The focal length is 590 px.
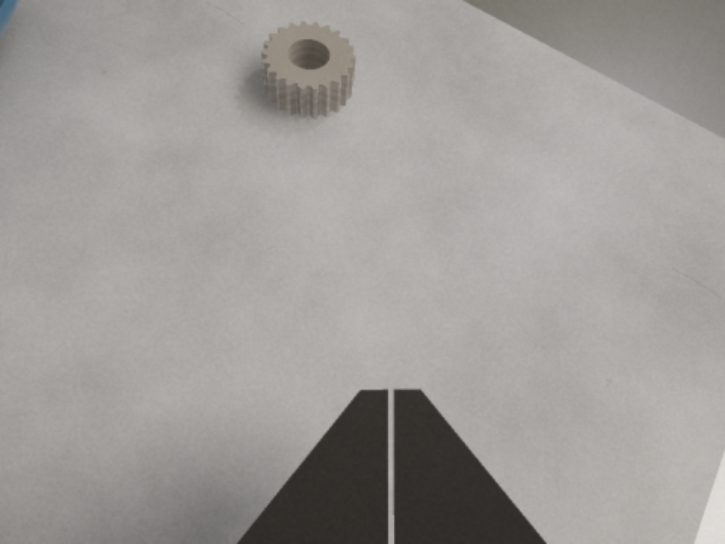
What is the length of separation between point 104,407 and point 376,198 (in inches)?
3.59

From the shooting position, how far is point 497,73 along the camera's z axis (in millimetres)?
205

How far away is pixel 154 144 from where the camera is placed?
180 millimetres

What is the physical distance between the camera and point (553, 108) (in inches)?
7.87

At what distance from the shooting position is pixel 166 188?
174 millimetres

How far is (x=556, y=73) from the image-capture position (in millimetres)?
208

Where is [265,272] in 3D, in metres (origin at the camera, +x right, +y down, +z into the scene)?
(-0.026, 0.000, 0.164)

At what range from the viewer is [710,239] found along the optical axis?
0.591 feet

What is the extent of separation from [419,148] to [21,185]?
115mm

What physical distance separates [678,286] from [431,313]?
0.250 ft

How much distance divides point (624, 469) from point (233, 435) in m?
0.098

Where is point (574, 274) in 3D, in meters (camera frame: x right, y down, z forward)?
(0.062, 0.001, 0.171)

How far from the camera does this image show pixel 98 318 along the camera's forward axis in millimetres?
155

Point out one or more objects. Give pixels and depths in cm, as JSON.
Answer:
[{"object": "gear", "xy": [308, 85], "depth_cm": 17.8}]

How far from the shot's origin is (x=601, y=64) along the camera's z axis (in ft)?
0.703
